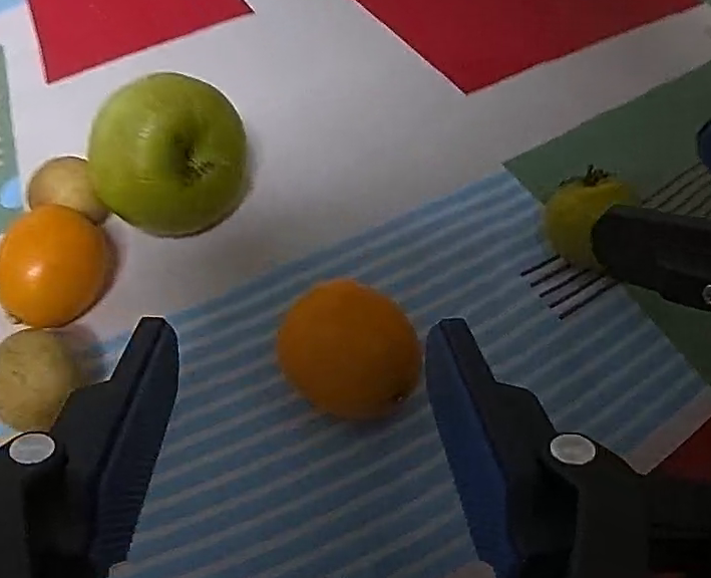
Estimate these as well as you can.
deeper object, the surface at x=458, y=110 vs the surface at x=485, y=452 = The surface at x=458, y=110
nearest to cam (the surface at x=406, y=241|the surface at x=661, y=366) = The surface at x=661, y=366
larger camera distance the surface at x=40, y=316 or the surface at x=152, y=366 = The surface at x=40, y=316
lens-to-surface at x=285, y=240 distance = 18.8 cm
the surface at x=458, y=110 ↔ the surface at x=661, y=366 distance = 12.0 cm
